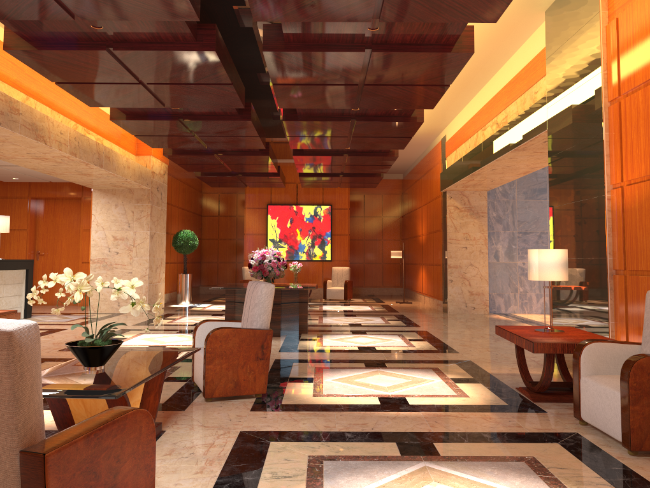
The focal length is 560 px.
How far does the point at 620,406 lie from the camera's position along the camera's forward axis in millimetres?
3521

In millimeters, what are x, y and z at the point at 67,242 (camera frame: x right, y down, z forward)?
(-6484, -35, 14241)

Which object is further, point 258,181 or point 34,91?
point 258,181

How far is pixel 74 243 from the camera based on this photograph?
14.2 meters

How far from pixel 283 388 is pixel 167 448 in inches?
68.4

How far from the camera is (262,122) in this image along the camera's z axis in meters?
12.2

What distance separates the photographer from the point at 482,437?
12.4 ft

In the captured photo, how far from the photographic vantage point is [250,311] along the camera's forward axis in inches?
198

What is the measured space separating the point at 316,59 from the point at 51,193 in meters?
10.5

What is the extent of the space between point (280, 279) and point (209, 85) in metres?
10.9

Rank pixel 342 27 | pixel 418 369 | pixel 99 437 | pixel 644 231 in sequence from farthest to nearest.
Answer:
pixel 418 369, pixel 342 27, pixel 644 231, pixel 99 437

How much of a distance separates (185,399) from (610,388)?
3210 millimetres

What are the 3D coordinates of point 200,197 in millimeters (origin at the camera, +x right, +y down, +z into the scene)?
(-4249, -1589, 19205)

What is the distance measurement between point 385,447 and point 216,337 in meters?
1.74

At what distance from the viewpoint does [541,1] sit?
255 inches

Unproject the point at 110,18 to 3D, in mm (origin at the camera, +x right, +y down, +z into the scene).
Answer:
(-1893, -1990, 4904)

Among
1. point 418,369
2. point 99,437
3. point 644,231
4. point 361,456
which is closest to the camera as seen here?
point 99,437

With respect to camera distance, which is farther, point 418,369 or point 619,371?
point 418,369

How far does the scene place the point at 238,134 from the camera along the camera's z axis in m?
9.49

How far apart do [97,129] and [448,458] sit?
30.4ft

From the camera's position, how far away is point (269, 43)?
569 centimetres

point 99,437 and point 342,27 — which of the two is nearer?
point 99,437

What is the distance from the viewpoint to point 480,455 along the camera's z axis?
3.44 m
